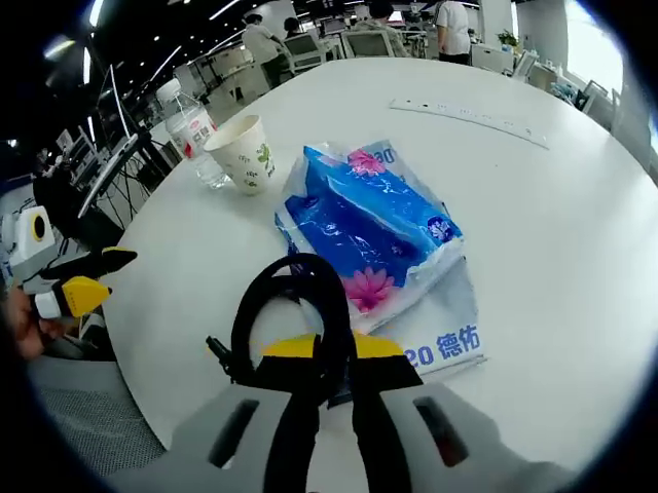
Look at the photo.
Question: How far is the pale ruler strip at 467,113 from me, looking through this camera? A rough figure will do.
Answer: approx. 27 cm

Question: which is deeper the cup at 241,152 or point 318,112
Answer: point 318,112

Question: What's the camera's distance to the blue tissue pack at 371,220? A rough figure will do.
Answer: approx. 12 cm

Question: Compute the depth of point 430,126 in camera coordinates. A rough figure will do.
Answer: approx. 26 cm

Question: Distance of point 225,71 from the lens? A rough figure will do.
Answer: approx. 315 cm

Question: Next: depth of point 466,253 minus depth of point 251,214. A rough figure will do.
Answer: approx. -8 cm

